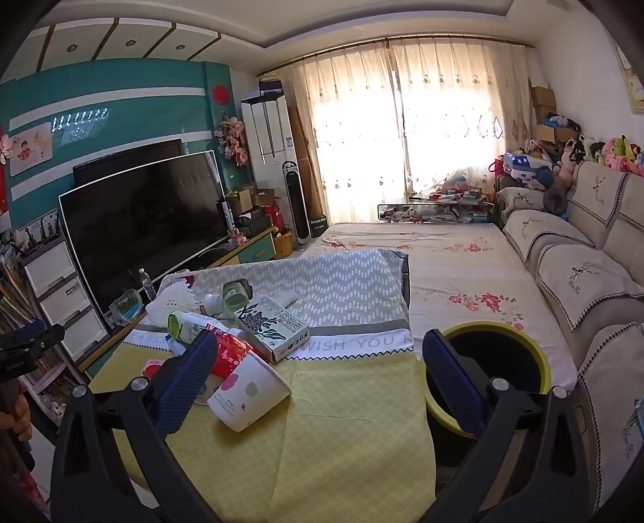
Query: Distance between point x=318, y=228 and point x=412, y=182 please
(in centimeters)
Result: About 123 centimetres apart.
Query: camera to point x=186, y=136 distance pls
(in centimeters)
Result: Close to 191 centimetres.
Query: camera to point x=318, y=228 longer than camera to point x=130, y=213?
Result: yes
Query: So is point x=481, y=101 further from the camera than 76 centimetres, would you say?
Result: yes
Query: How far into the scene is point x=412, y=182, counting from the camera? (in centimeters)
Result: Looks like 258 centimetres.
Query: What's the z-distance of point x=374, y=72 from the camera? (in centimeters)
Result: It's roughly 212 centimetres from the lens.
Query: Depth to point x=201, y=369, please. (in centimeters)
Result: 9 centimetres, roughly.
